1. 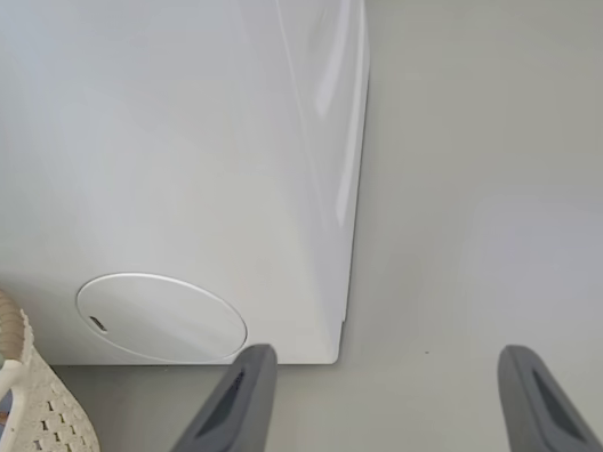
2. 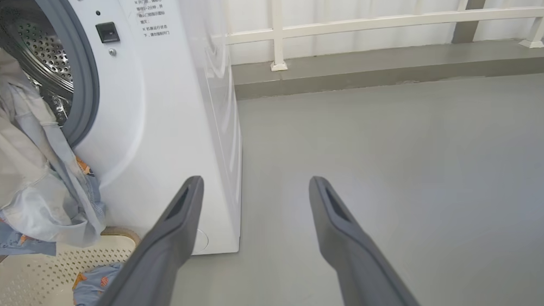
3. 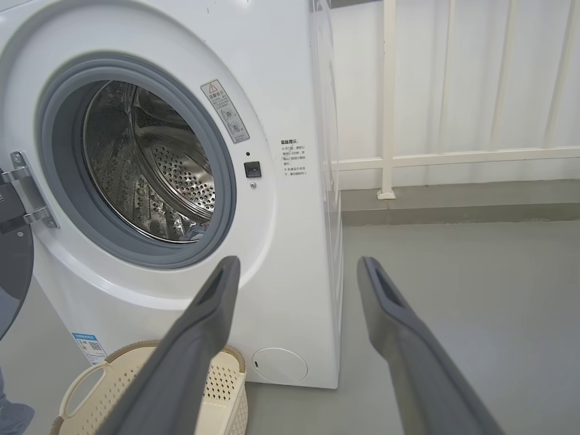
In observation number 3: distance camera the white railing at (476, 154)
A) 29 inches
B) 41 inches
B
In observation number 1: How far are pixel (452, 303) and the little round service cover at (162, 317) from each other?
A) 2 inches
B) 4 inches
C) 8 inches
C
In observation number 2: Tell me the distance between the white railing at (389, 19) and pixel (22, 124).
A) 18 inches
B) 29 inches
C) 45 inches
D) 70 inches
C
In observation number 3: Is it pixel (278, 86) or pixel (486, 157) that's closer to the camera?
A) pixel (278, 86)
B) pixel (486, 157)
A
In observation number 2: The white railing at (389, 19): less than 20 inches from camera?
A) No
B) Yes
A
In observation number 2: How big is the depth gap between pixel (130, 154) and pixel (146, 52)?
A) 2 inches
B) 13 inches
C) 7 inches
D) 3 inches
D
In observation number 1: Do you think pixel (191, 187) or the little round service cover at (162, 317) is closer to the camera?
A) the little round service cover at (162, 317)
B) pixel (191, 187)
B
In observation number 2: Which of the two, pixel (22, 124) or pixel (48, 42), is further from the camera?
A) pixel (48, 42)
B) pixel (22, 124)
A
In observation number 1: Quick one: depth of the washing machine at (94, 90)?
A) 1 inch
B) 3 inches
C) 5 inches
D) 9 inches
D
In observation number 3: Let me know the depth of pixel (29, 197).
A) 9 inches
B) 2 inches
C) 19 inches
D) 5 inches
C
